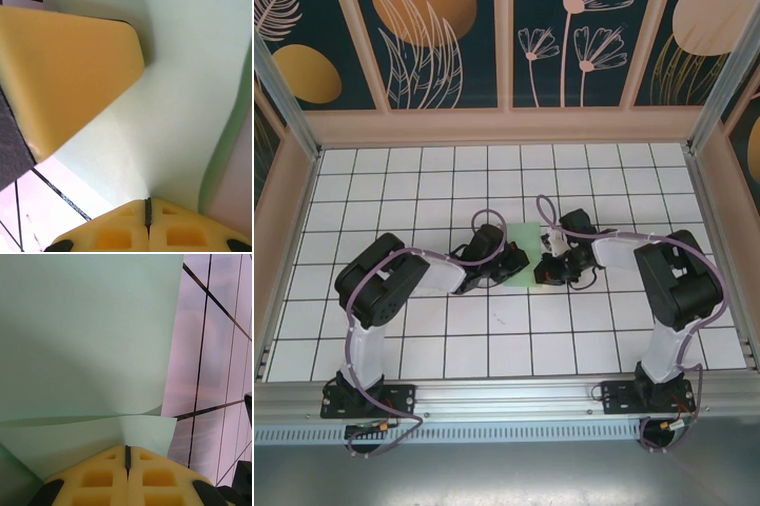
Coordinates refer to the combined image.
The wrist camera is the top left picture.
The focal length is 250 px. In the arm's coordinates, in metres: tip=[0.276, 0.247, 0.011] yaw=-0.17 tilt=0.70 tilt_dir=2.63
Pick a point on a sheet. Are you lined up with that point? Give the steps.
Sheet: pixel (194, 95)
Where the gripper would land if it went straight down: (154, 209)
Error right in the picture: about 0.016 m
Error up in the picture: about 0.046 m
Picture right, in the arm's axes = (cos(yaw), sin(yaw)) = (cos(-0.17), sin(-0.17)) = (0.986, -0.169)
Picture up, in the arm's axes = (-sin(yaw), cos(yaw)) = (0.169, 0.986)
Move = error right * picture right + error up * picture up = 0.016 * (0.986, -0.169) + 0.046 * (0.169, 0.986) = (0.024, 0.043) m
Target = tip + move = (0.276, 0.247) + (0.024, 0.043) = (0.300, 0.290) m
Distance to move = sqrt(0.024^2 + 0.043^2) = 0.049 m
Lined up (within 0.02 m)? 0.049 >= 0.02, so no
